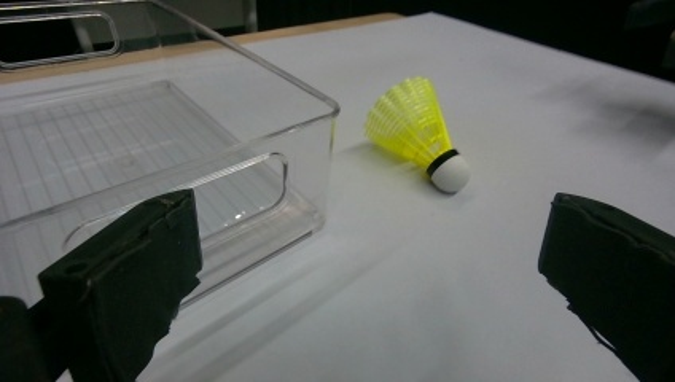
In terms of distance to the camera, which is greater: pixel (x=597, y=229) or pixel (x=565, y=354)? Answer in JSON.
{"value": "pixel (x=565, y=354)"}
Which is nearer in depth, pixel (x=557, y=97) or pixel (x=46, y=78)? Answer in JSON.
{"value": "pixel (x=46, y=78)"}
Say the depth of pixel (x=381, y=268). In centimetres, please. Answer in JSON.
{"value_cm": 19}
